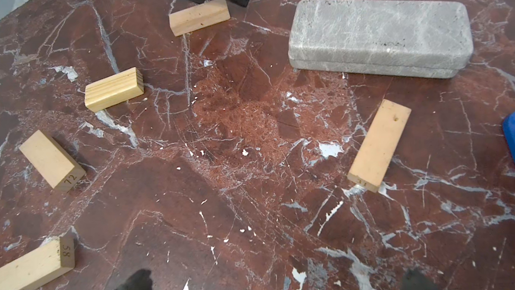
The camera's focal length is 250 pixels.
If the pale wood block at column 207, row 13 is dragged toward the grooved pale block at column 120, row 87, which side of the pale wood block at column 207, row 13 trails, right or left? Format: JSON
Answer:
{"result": "right"}
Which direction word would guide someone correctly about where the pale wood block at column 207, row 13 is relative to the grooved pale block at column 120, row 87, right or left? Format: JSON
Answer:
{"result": "right"}
